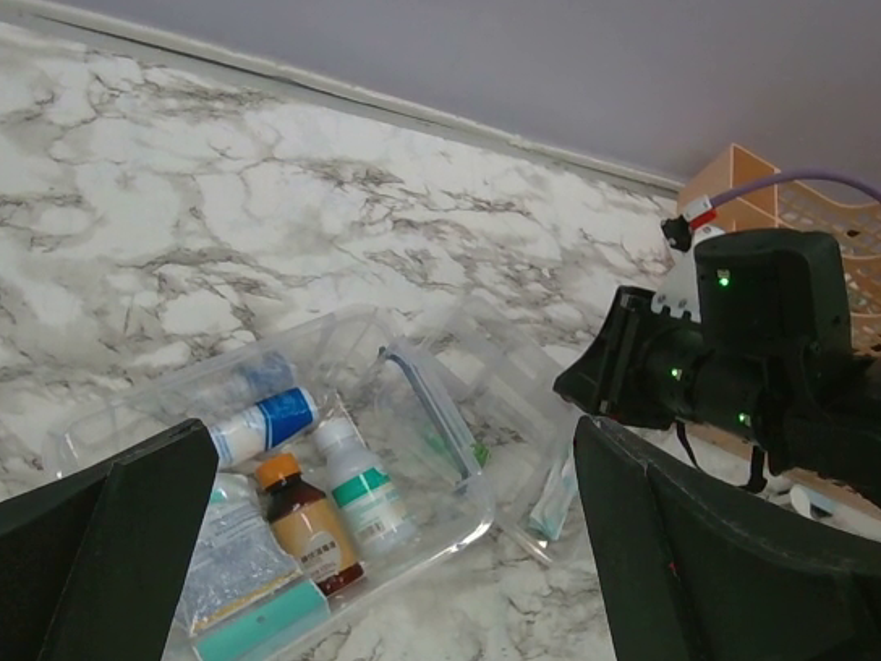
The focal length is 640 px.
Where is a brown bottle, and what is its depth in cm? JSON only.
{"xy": [300, 514], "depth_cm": 42.0}
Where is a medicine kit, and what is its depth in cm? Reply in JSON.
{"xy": [438, 409], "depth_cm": 43.6}
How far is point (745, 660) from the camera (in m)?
0.074
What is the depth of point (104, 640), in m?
0.097
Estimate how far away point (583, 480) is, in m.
0.143
